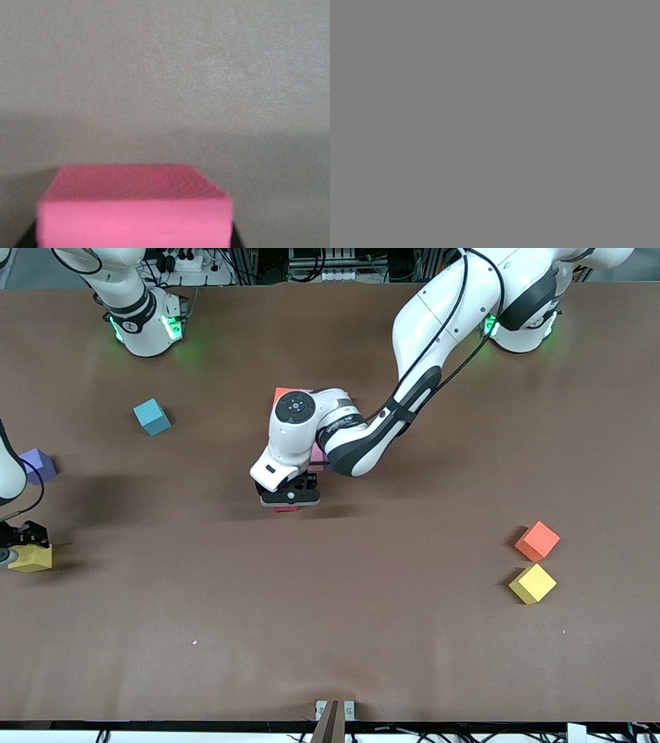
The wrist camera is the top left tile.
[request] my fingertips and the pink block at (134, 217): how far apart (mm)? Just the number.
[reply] 58
